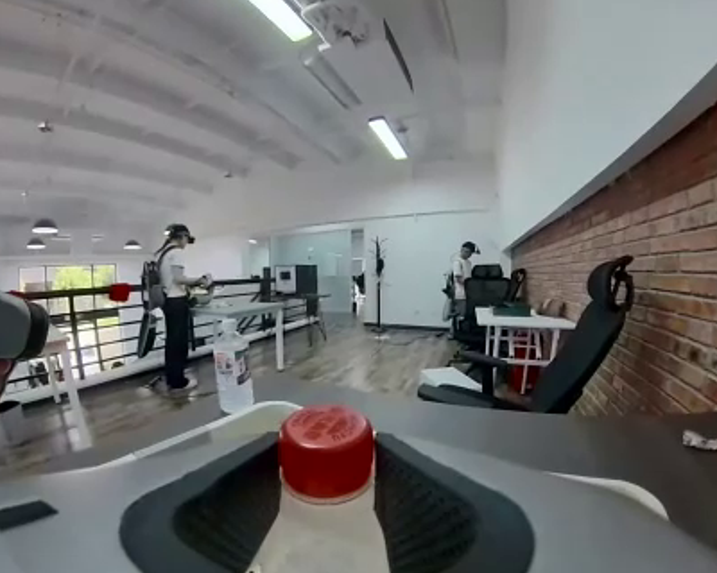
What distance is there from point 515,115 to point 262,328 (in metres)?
4.86

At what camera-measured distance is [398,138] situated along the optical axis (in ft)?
11.31

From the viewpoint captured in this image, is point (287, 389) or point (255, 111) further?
point (255, 111)

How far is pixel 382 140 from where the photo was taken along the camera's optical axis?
3442 millimetres

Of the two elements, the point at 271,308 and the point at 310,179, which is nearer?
the point at 271,308

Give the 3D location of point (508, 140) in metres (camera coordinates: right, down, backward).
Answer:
(1.700, -1.641, -2.715)

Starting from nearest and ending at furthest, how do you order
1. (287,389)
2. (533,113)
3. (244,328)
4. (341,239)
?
(287,389) → (533,113) → (244,328) → (341,239)

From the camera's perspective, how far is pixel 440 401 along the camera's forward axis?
0.78m

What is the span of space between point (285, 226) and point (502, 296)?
15.112 ft

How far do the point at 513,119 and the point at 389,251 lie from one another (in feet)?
10.16

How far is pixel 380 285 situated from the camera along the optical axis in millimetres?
5138

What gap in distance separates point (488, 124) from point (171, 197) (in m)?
6.41

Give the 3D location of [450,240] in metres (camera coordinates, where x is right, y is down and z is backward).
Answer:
(1.601, -0.794, -4.620)

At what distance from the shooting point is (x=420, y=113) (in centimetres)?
330.1

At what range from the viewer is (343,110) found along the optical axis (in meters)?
3.66

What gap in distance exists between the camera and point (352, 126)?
4.15m

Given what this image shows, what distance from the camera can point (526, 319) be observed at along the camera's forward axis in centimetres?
165.9

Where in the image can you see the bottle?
[327,563]
